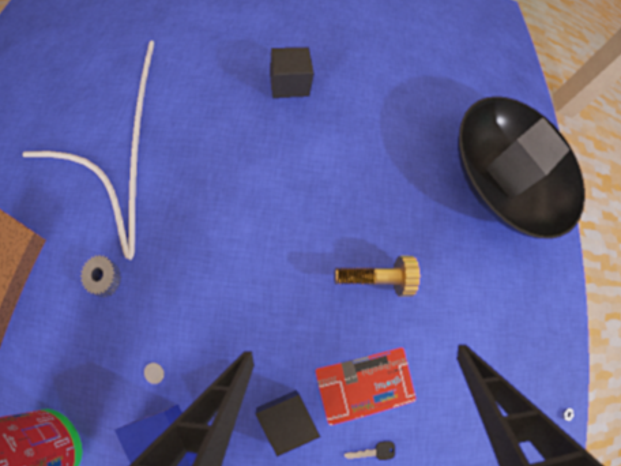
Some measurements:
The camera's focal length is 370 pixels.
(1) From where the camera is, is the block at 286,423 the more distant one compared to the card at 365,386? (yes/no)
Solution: no
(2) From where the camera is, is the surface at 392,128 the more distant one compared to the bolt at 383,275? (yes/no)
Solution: yes
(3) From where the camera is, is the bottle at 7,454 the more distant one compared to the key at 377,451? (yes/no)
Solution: no
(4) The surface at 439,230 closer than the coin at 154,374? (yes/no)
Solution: no
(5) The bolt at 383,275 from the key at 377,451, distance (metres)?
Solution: 0.163 metres
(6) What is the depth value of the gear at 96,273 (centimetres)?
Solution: 30.9 centimetres
